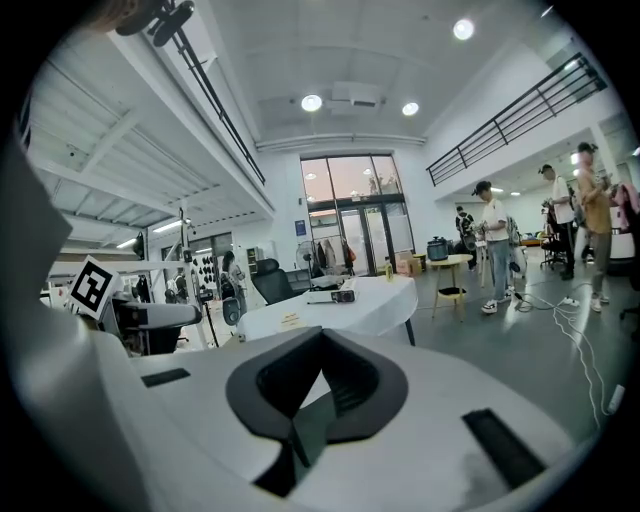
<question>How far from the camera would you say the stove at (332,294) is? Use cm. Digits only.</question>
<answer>89.2</answer>
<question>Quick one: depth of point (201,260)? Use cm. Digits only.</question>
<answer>447.5</answer>
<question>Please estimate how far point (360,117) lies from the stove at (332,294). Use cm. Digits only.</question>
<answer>584.3</answer>
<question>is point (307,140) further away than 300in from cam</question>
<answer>no</answer>
